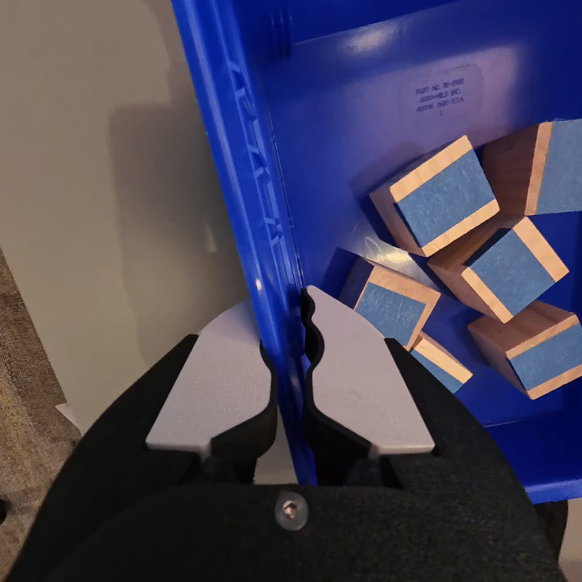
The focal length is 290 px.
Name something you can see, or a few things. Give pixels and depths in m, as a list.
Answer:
- partly hidden cube (439,362): 0.161 m
- blue plastic bin (248,195): 0.092 m
- tilted cube (442,195): 0.137 m

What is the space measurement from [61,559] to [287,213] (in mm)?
159

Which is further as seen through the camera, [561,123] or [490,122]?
[490,122]

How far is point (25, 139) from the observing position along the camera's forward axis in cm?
16.9

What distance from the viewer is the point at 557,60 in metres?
0.16

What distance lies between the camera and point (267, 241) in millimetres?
105

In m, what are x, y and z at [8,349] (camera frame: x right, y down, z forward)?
(-0.979, 0.208, 1.005)

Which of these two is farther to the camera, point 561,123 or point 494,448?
point 561,123

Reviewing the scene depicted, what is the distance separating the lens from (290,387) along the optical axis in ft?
0.33

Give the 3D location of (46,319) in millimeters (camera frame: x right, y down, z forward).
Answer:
(-165, 20, 196)

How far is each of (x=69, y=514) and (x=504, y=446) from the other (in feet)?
0.82

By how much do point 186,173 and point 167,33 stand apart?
0.214 ft

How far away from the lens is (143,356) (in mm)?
203

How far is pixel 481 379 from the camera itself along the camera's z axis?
0.20 meters

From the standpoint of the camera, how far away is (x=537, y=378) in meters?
0.16

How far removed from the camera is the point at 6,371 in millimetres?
1026

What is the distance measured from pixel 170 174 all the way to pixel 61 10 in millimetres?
87
